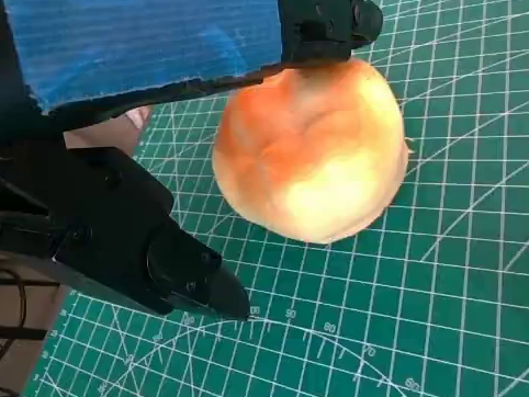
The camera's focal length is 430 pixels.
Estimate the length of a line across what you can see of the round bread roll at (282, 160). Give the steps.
Actual size ≈ 6.8 cm
Opposite edges: (215, 174), (403, 137)
Apparent size = √((403 − 215)² + (174 − 137)²) = 192 px
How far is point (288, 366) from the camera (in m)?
0.150
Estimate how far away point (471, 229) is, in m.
0.145
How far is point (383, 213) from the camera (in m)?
0.163
